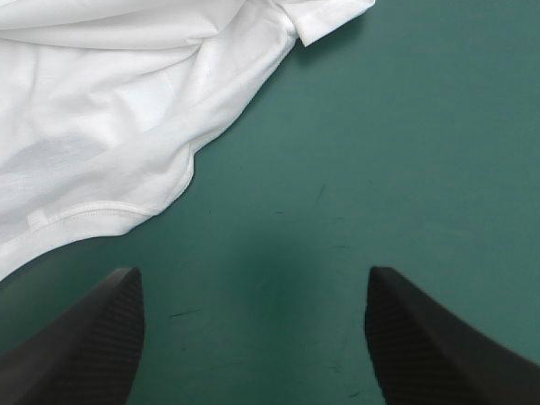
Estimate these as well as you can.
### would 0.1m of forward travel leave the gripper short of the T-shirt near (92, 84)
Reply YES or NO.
YES.

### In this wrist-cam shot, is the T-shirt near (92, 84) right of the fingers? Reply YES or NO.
NO.

